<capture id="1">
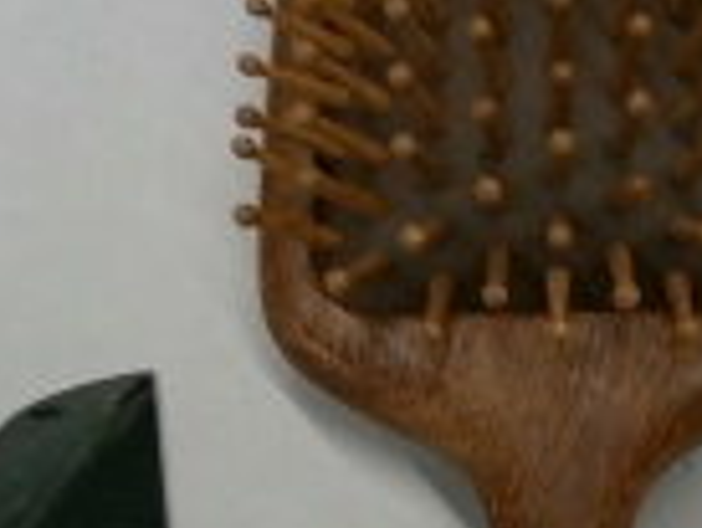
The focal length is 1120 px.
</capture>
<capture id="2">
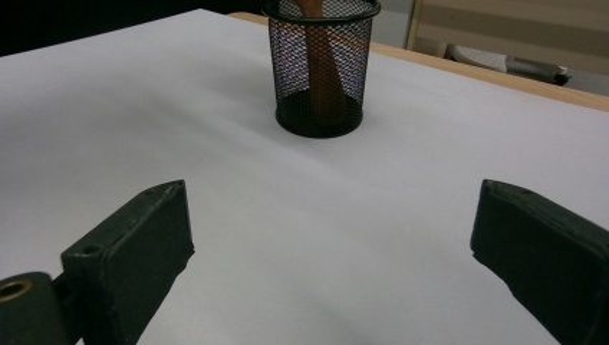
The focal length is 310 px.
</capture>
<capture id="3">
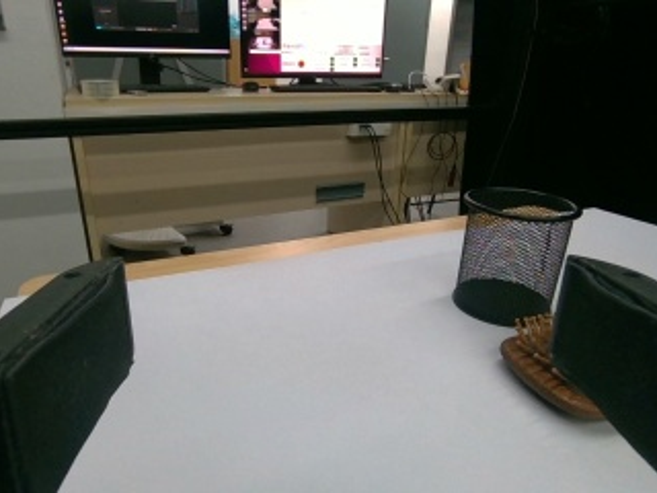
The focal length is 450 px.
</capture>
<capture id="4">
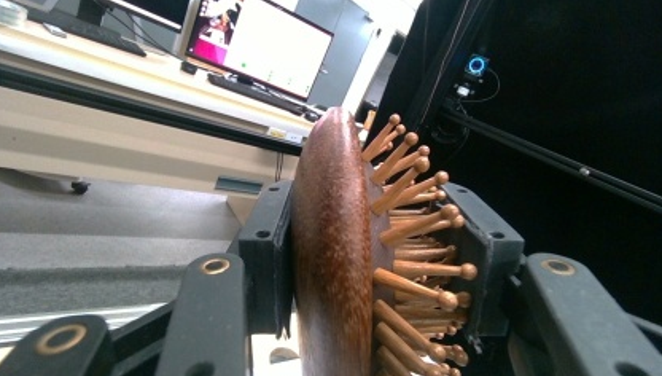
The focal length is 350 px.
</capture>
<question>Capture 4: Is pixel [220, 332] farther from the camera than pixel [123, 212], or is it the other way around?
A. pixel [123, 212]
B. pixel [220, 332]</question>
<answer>A</answer>
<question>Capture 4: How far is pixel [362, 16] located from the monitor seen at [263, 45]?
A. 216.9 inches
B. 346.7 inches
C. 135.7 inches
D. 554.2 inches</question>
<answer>C</answer>
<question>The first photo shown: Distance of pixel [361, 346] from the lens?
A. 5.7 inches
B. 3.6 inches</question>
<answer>A</answer>
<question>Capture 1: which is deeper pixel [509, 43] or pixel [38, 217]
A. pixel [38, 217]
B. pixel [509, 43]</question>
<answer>A</answer>
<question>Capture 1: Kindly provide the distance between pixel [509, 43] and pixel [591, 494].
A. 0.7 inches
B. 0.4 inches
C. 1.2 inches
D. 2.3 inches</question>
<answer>D</answer>
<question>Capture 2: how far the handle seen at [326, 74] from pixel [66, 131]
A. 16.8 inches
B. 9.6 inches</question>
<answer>B</answer>
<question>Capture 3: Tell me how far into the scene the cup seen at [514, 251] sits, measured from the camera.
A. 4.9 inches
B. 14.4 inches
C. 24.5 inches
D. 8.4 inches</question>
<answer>B</answer>
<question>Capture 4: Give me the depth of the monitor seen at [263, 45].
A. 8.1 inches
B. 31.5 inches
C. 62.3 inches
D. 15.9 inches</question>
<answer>C</answer>
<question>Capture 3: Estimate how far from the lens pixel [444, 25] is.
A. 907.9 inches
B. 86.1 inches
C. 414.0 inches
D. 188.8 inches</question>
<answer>D</answer>
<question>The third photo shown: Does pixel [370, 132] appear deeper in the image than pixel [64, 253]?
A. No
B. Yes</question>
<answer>B</answer>
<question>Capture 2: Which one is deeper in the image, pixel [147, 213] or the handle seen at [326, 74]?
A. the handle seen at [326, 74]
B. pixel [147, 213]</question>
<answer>A</answer>
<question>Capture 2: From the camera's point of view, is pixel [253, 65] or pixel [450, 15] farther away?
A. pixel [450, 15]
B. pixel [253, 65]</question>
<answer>A</answer>
